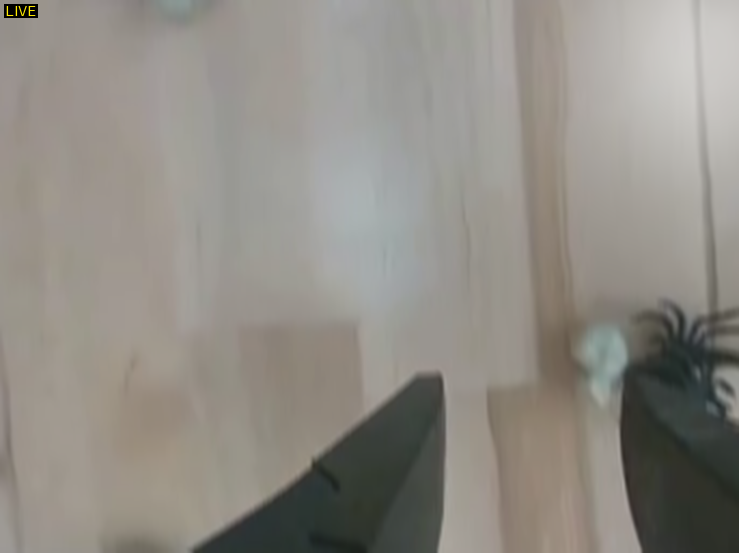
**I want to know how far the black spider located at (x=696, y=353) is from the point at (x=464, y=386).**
5.8 centimeters

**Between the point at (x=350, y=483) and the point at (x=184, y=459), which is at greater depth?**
the point at (x=184, y=459)

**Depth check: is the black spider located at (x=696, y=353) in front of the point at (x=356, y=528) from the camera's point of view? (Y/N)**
N

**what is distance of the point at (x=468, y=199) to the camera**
16.9 centimeters

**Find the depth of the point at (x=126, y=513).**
18.3 centimeters

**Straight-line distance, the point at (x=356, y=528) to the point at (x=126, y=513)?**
13.8 centimeters

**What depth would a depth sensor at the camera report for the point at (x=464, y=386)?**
17.1 centimeters

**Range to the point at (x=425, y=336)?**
17.1 centimeters

